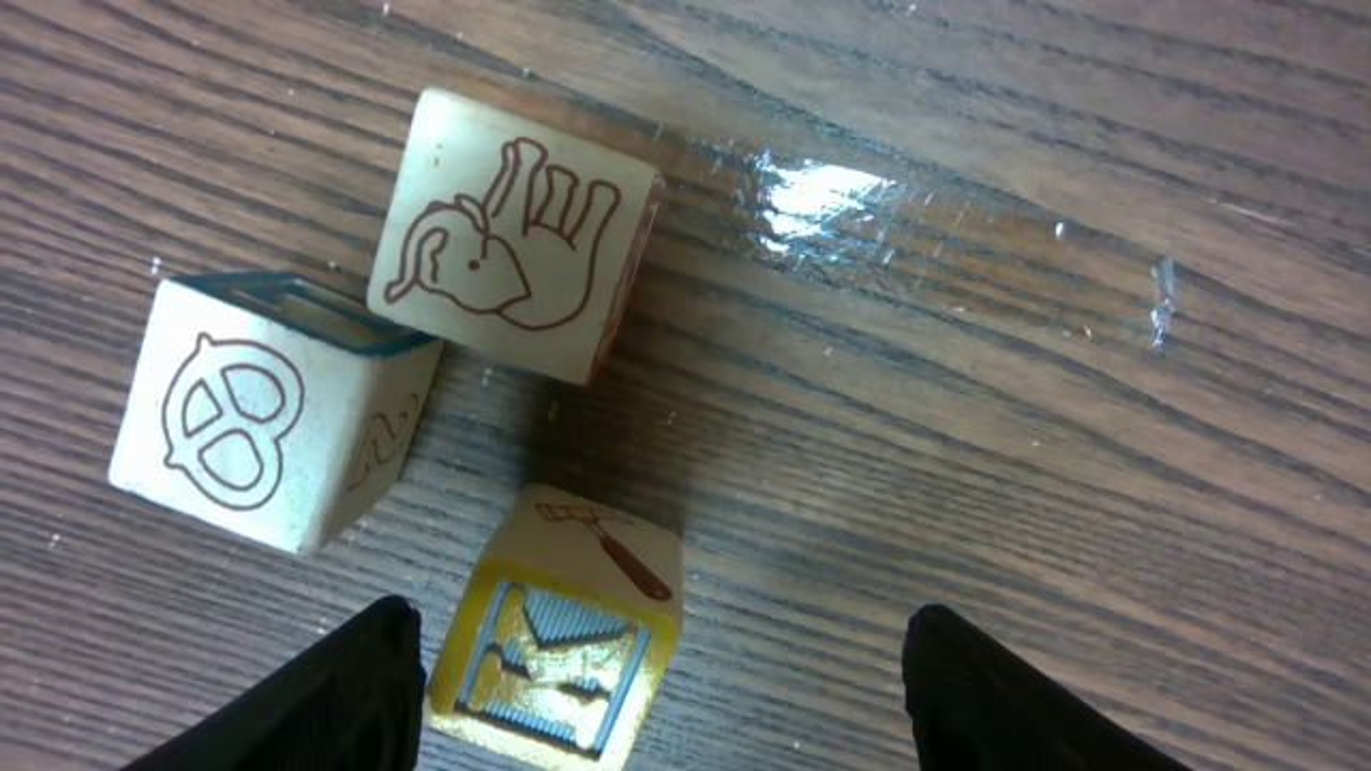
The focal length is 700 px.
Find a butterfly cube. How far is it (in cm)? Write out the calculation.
Location: (564, 632)
Endpoints: (463, 594), (665, 672)
Size in pixels = √((665 - 463)² + (672 - 594)²) = 217 px
Actual size ≈ 3.0 cm
Depth = focal length · actual size / size in pixels = 700 · 3.0 / 217 = 9.7 cm
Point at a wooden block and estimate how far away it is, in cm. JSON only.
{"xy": [279, 392], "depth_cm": 9.1}
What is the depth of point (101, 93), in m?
0.113
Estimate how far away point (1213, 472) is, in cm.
12.4
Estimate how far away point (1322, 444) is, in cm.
12.3
